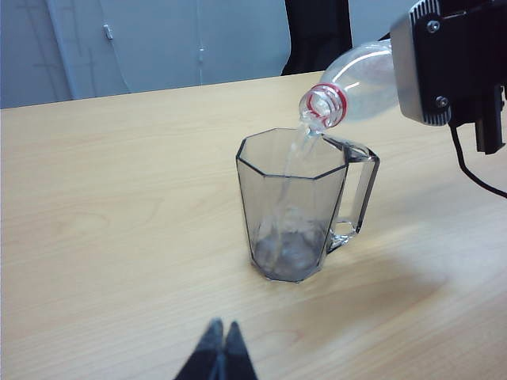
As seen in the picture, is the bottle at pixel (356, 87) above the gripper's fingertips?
Yes.
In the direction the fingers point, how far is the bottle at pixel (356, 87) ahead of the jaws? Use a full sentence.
Along where the gripper points, the separation between its tips and the bottle at pixel (356, 87) is 0.207 m.
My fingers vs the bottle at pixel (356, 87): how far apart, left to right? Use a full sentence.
Lining my fingers up with the bottle at pixel (356, 87) takes a sideways move of 0.079 m right.
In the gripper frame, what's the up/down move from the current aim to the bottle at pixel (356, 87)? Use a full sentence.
Seen from the wrist camera, the bottle at pixel (356, 87) sits off the gripper axis vertically, at 0.017 m up.
